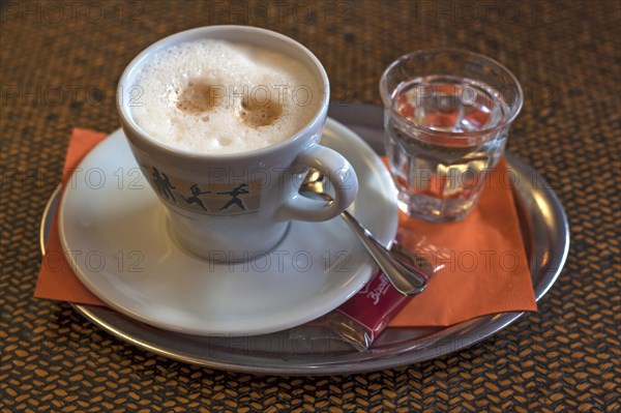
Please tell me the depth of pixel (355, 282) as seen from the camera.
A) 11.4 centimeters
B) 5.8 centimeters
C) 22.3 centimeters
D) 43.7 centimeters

D

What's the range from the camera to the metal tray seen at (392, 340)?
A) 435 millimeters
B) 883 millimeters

A

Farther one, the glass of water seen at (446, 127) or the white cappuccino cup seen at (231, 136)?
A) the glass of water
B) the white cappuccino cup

A

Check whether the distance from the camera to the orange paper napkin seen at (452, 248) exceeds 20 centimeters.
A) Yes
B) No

A

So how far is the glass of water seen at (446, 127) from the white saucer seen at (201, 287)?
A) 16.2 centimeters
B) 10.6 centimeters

A

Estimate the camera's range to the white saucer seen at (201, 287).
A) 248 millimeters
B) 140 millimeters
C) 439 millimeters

C

